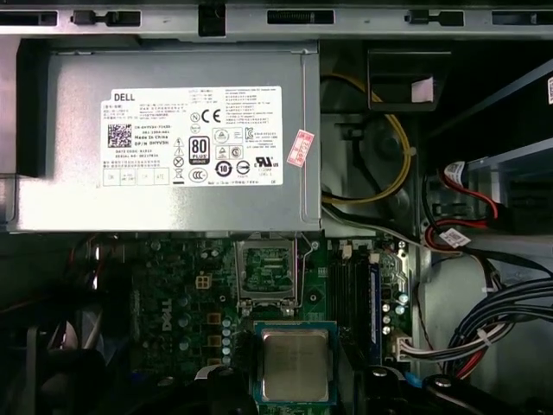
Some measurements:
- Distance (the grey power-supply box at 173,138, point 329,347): 0.11 m
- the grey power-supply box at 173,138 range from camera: 0.14 m
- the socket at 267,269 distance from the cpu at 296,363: 0.13 m
